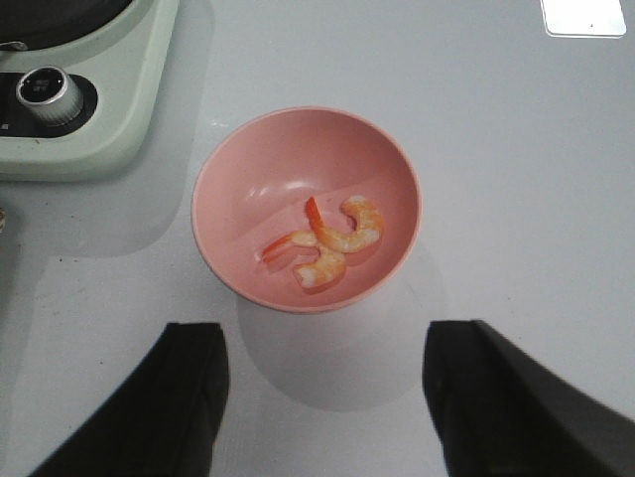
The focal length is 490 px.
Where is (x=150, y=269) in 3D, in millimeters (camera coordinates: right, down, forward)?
(-112, 29, 334)

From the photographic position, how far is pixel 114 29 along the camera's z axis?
13.59 inches

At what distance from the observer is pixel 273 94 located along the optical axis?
1.297ft

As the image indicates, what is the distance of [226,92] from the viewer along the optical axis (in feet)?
1.303

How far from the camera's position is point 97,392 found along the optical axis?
300 millimetres

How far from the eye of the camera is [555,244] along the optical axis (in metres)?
0.333

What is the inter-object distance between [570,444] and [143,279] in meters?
0.303

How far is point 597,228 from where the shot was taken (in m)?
0.338

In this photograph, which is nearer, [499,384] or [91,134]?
[499,384]

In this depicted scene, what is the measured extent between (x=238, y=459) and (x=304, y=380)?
0.057 meters

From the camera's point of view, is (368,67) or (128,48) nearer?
(128,48)

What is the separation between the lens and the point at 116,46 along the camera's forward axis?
0.341 m

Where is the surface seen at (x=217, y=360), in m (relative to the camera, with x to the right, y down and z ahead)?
(-0.020, 0.027, 0.099)

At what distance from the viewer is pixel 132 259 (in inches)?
13.27

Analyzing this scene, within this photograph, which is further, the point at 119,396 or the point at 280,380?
the point at 280,380

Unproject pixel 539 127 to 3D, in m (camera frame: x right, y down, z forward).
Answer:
(0.171, -0.075, 0.374)

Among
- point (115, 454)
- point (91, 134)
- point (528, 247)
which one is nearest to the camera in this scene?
point (115, 454)

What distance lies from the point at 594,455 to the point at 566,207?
31.6 cm

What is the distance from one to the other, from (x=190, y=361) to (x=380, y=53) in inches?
14.60

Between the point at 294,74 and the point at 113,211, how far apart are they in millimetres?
179

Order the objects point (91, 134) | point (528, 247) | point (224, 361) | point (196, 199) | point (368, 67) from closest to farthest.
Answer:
1. point (224, 361)
2. point (196, 199)
3. point (91, 134)
4. point (528, 247)
5. point (368, 67)

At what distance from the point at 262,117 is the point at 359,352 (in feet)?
0.524

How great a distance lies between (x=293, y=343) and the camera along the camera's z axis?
1.015ft
